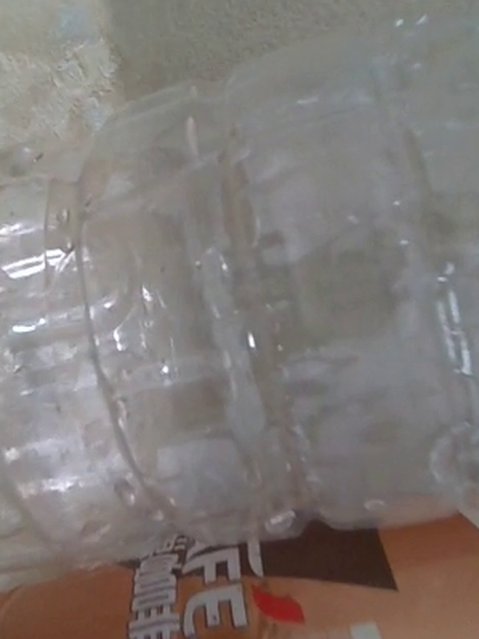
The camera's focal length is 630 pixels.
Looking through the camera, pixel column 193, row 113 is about 11.8 cm away.
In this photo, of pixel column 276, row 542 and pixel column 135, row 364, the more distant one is pixel column 135, row 364.
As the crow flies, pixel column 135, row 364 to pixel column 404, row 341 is 4.7 cm.
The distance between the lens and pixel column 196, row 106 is 11.9 cm.
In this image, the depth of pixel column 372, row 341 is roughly 10.7 cm.
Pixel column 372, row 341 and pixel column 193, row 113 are 5.4 cm apart.
